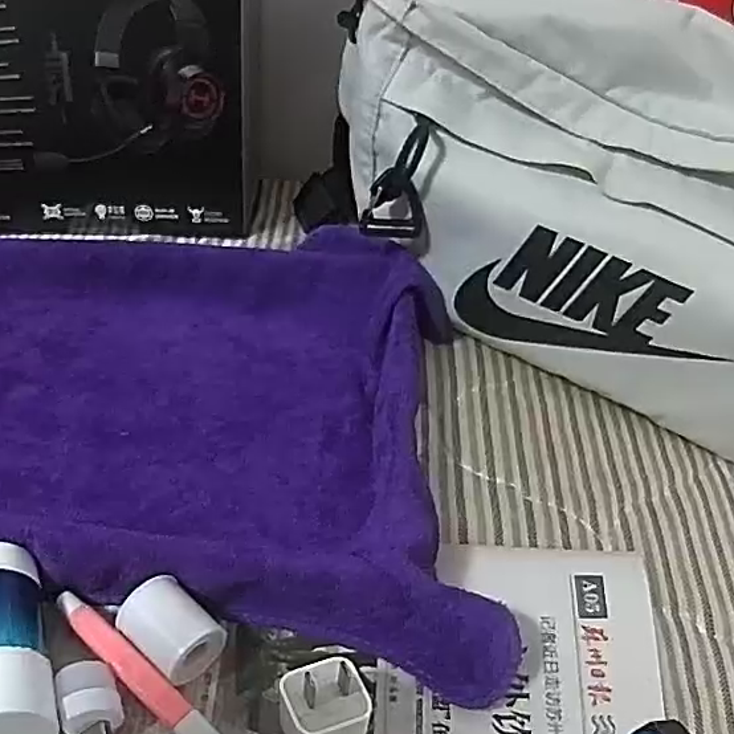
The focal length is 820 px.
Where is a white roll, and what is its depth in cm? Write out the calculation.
Pixel: (155, 618)
Endpoints: (133, 591), (209, 667)
Apparent size = √((209 − 133)² + (667 − 591)²) = 107 px
Physical size ≈ 4.0 cm
Distance = focal length × physical size ÷ apparent size = 820 × 4.0 ÷ 107 = 30.7 cm
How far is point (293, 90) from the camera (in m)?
0.522
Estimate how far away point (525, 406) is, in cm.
40.5
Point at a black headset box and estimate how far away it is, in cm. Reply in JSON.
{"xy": [81, 25], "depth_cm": 40.8}
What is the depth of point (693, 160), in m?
0.327
